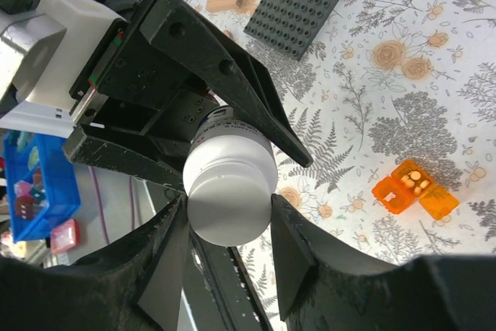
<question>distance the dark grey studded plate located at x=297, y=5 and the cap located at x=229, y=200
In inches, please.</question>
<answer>roughly 17.6 inches</answer>
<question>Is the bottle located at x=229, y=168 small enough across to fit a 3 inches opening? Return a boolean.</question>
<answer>true</answer>
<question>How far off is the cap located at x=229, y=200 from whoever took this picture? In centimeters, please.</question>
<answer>roughly 13.8 centimeters</answer>
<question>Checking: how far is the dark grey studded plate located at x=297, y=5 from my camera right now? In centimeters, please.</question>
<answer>roughly 48.7 centimeters</answer>
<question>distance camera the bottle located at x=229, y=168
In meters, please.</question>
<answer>roughly 0.138 meters</answer>
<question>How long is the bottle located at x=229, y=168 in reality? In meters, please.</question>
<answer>roughly 0.068 meters</answer>
